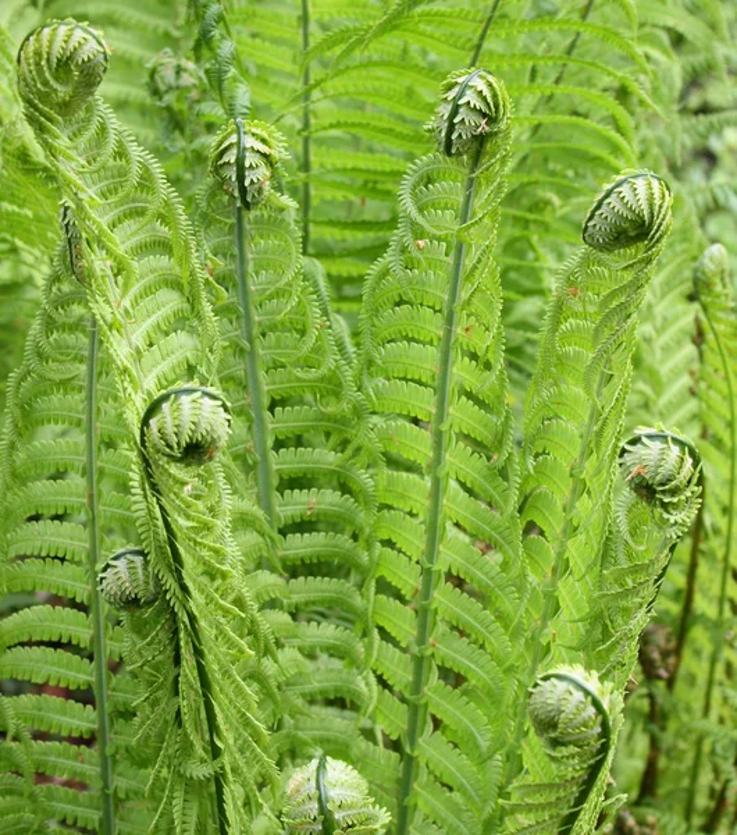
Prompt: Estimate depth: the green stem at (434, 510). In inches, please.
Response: 28.3 inches

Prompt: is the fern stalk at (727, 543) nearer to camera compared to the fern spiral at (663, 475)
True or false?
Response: false

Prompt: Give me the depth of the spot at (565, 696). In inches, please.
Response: 22.5 inches

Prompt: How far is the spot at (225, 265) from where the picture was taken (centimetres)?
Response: 71.8 centimetres

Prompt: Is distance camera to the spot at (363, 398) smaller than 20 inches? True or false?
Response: false

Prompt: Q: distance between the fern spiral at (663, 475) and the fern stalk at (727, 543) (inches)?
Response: 15.1 inches

